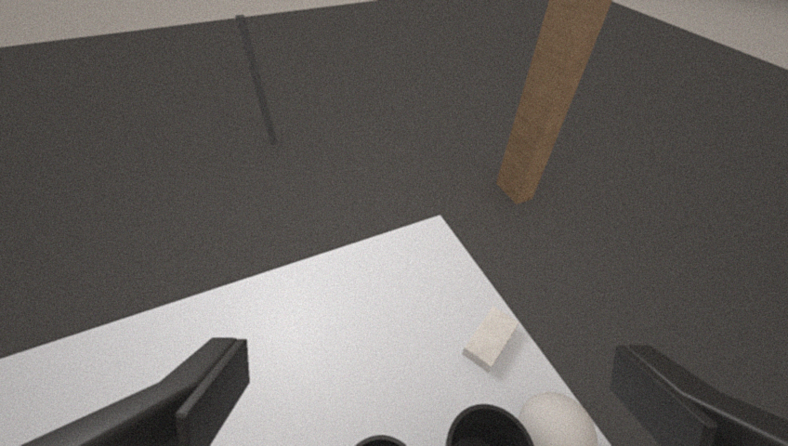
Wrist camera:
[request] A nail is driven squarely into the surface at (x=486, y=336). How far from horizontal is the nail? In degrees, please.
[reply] about 90°
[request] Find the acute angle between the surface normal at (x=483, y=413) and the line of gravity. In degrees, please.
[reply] about 87°
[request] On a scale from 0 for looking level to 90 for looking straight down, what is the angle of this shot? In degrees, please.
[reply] about 47°
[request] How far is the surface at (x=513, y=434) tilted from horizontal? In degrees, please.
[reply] about 87°
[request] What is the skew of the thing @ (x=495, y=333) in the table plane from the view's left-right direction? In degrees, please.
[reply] about 51°
